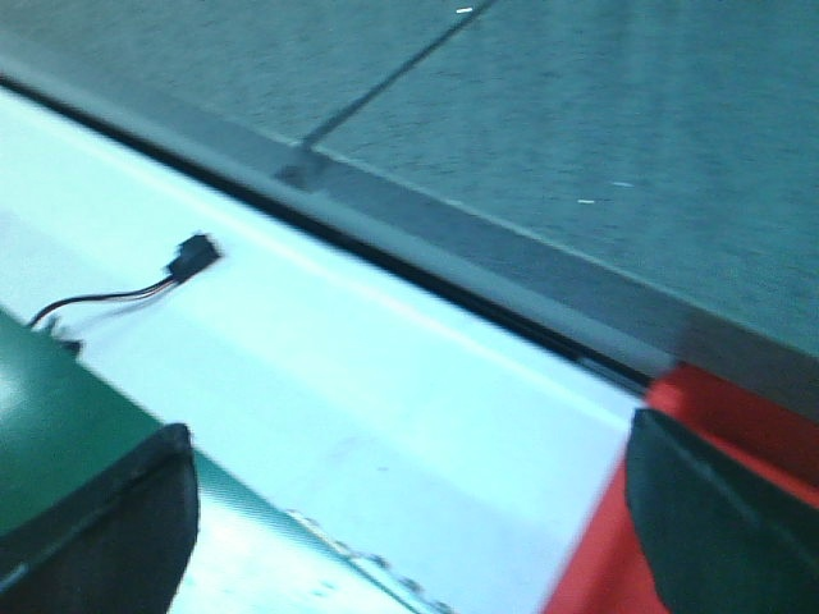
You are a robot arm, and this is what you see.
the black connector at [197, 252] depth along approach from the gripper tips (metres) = 0.316
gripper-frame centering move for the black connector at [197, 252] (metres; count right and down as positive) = [-0.148, 0.055]
